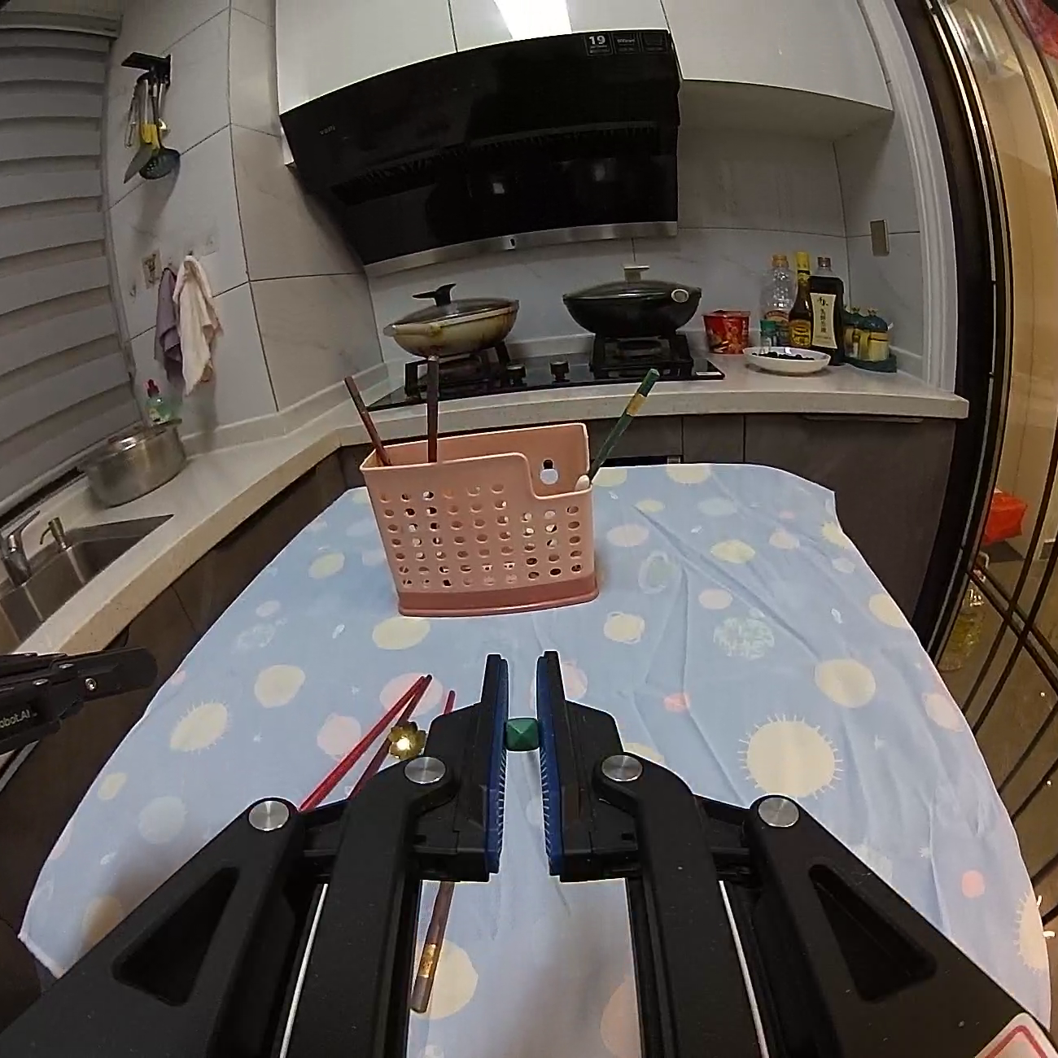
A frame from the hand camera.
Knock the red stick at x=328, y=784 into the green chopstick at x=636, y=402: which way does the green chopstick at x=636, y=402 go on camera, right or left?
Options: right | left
right
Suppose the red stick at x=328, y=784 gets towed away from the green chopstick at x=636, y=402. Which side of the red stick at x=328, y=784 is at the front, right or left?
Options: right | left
left
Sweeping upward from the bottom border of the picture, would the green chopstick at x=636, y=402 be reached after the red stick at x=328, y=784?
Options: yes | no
yes
